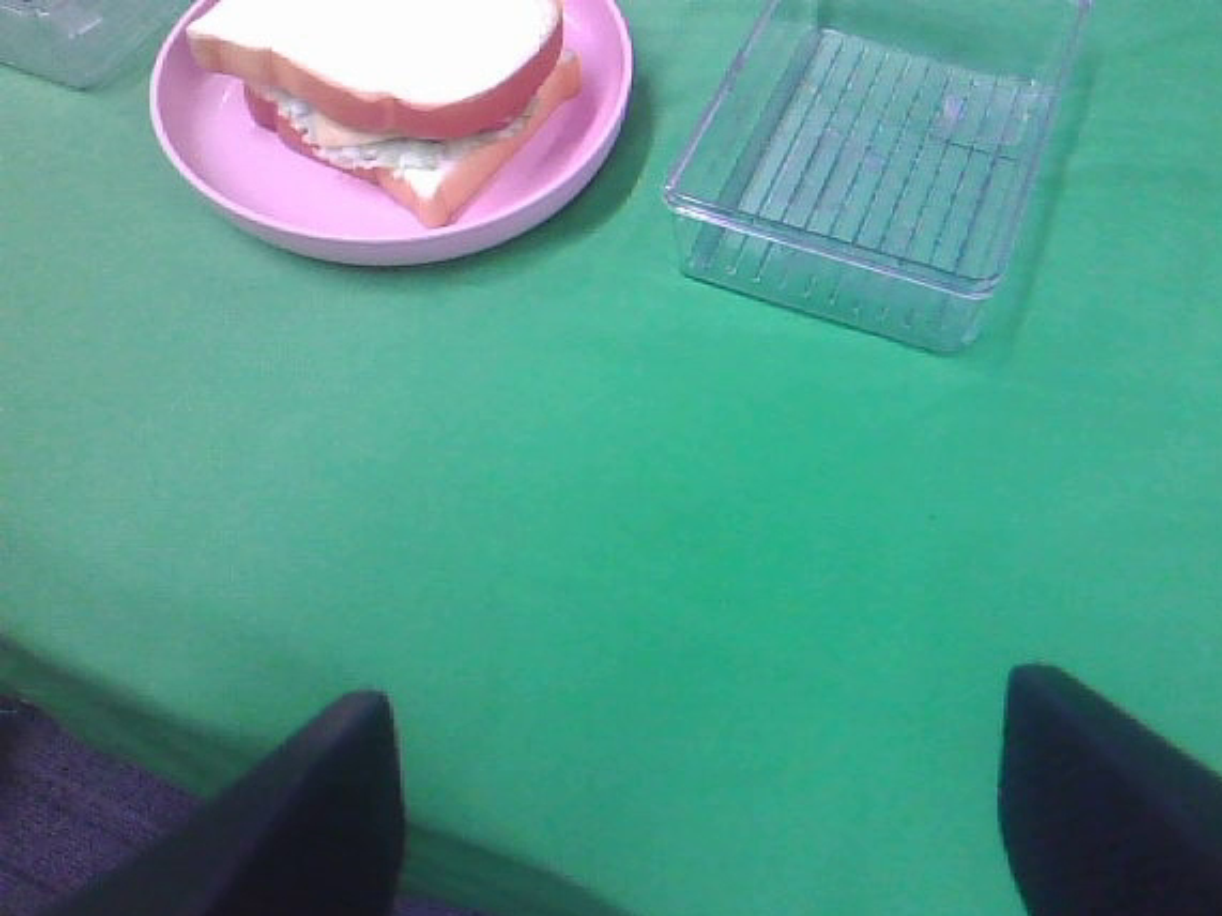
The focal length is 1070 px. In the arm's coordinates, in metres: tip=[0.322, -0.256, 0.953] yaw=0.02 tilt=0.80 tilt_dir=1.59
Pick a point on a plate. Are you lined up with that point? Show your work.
Plate: pixel (302, 204)
Going straight down, the gripper lands at: (663, 895)
Offset right in the picture ≈ -0.153 m
Offset up in the picture ≈ 0.274 m
Picture right, in the arm's axes = (cos(yaw), sin(yaw)) = (cos(0.02), sin(0.02)) = (1.000, 0.020)
Picture up, in the arm's axes = (-sin(yaw), cos(yaw)) = (-0.020, 1.000)
Move = offset right × picture right + offset up × picture up = -0.153 × (1.000, 0.020) + 0.274 × (-0.020, 1.000) = (-0.158, 0.271) m
New position = tip + move = (0.322, -0.256) + (-0.158, 0.271) = (0.164, 0.015) m
Distance to move = √((-0.158)² + 0.271²) = 0.314 m
Lined up (within 0.02 m)? 0.314 ≥ 0.02, so no
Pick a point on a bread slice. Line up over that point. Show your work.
Bread slice: pixel (420, 69)
Going straight down, the gripper lands at: (663, 895)
Offset right in the picture ≈ -0.098 m
Offset up in the picture ≈ 0.307 m
Picture right, in the arm's axes = (cos(yaw), sin(yaw)) = (cos(0.02), sin(0.02)) = (1.000, 0.020)
Picture up, in the arm's axes = (-sin(yaw), cos(yaw)) = (-0.020, 1.000)
Move = offset right × picture right + offset up × picture up = -0.098 × (1.000, 0.020) + 0.307 × (-0.020, 1.000) = (-0.104, 0.305) m
New position = tip + move = (0.322, -0.256) + (-0.104, 0.305) = (0.218, 0.049) m
Distance to move = √((-0.104)² + 0.305²) = 0.322 m
Lined up to begin with (within 0.02 m)? 0.322 ≥ 0.02, so no
